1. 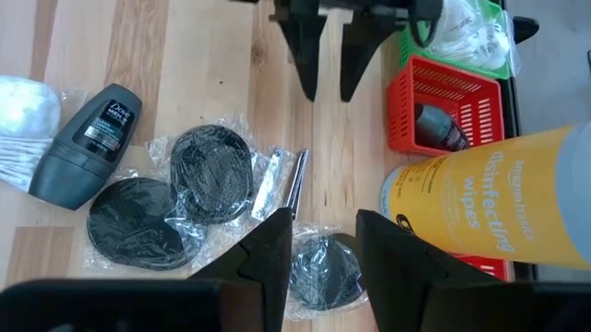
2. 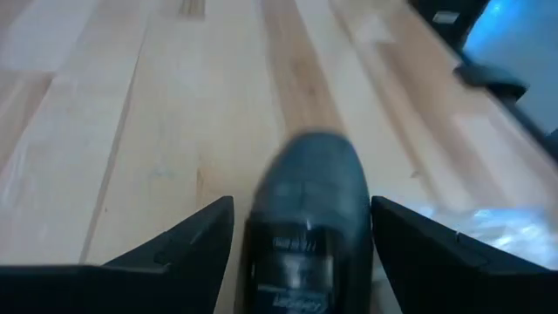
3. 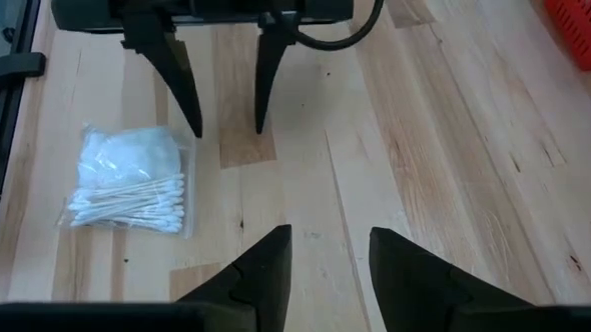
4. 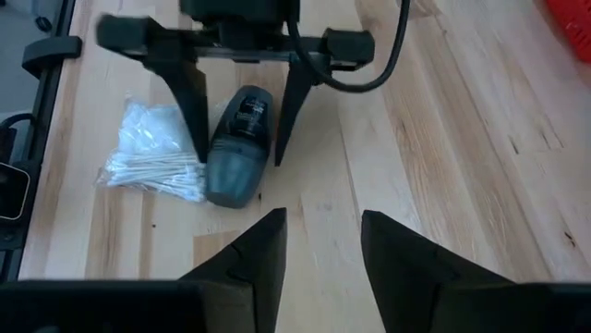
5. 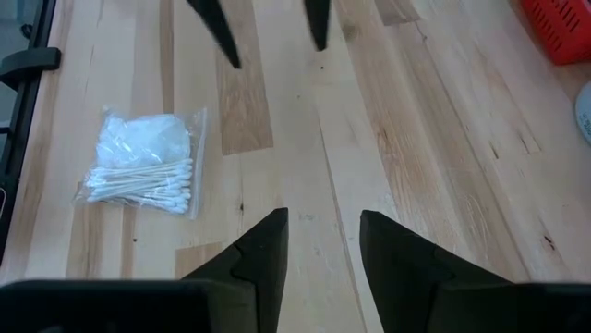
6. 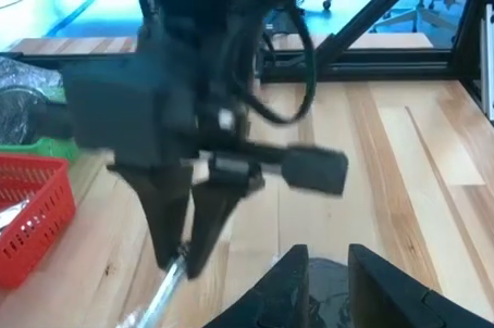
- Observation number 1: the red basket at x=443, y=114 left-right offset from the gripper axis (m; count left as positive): -0.170
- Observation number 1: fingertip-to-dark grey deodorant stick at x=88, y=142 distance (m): 0.207
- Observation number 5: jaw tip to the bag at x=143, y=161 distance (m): 0.186
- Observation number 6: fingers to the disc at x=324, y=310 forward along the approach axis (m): 0.127
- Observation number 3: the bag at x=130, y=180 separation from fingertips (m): 0.189
